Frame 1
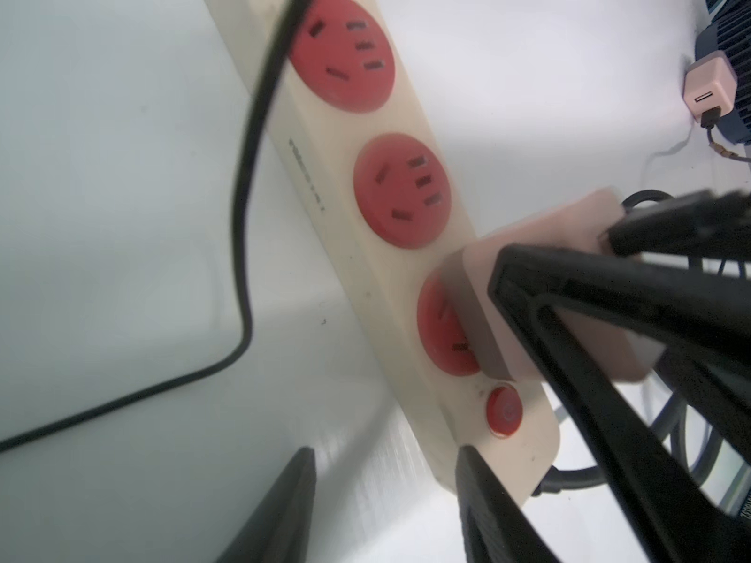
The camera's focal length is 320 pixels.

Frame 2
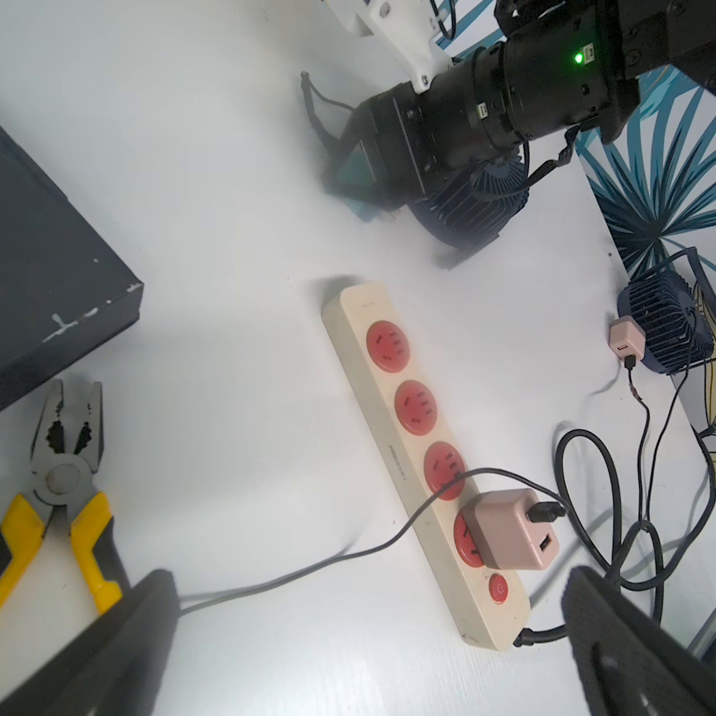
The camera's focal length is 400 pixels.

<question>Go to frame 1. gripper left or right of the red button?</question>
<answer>Left.</answer>
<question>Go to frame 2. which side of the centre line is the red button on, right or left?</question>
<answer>Right.</answer>
